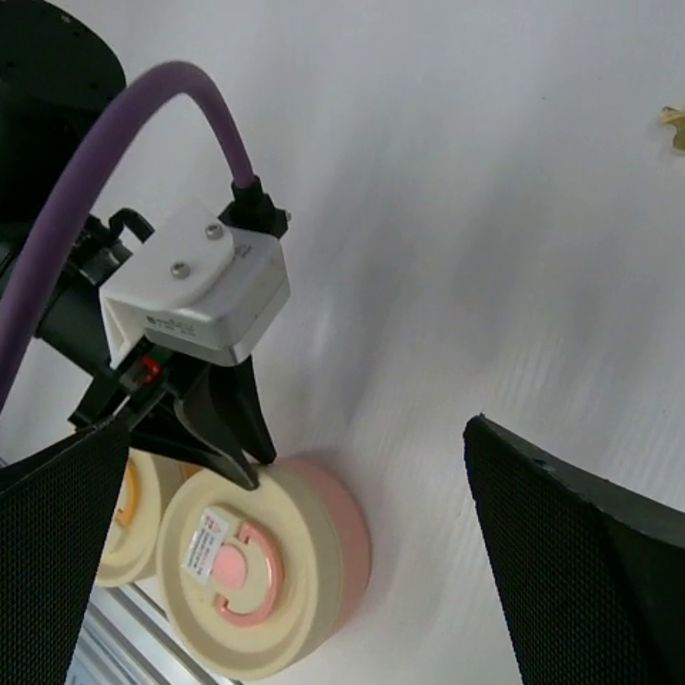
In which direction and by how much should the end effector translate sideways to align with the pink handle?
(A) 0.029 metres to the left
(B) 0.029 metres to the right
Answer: (A)
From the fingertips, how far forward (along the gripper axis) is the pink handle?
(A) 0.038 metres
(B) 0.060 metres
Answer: (A)
